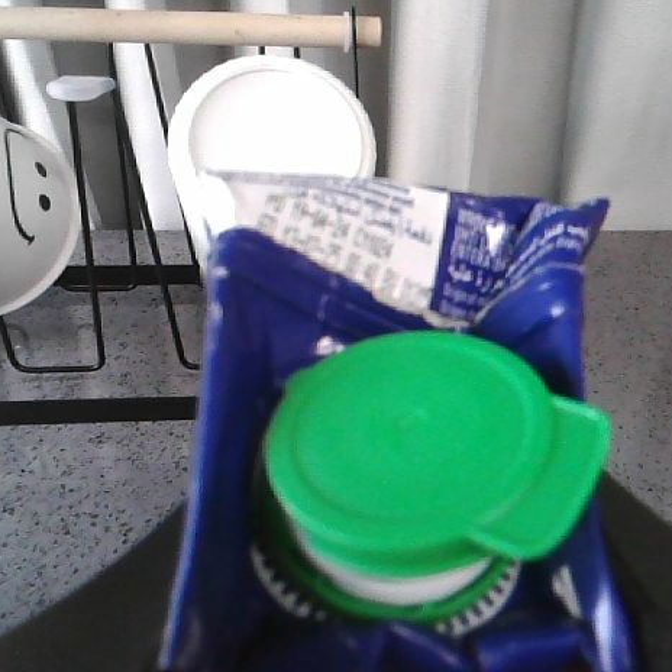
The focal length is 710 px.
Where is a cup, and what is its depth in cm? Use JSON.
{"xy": [15, 197], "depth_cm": 27.2}
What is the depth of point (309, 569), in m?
0.073
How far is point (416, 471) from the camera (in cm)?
7.0
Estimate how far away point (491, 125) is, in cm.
49.5
